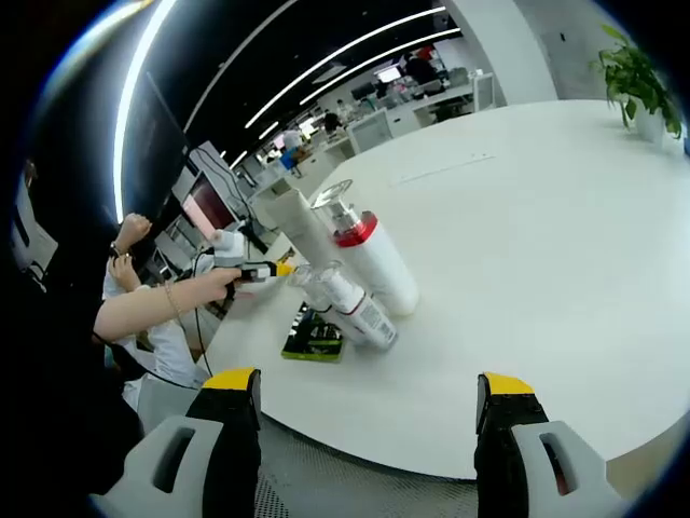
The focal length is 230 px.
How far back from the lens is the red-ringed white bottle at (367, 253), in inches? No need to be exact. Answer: 8 inches
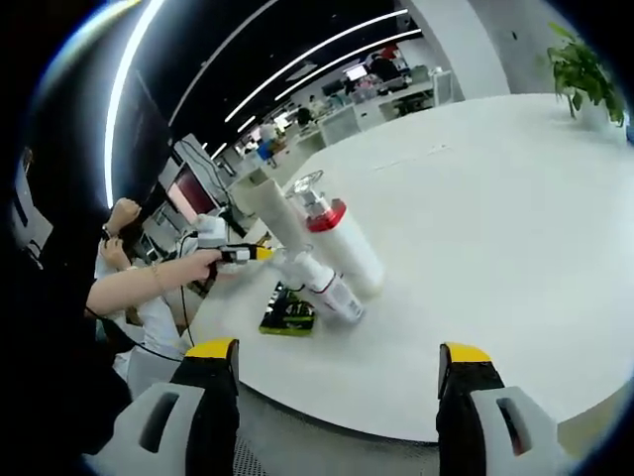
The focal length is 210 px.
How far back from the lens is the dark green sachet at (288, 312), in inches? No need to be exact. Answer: 13 inches
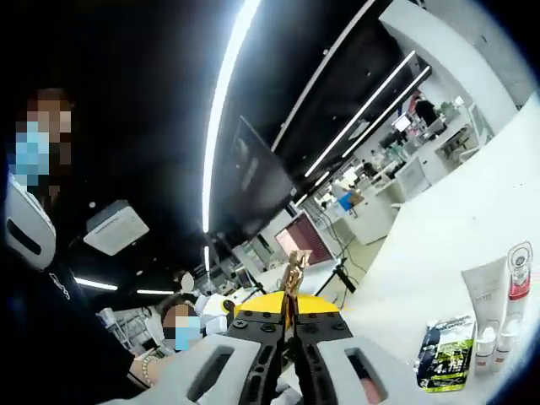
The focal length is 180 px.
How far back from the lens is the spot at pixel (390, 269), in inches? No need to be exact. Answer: 21 inches
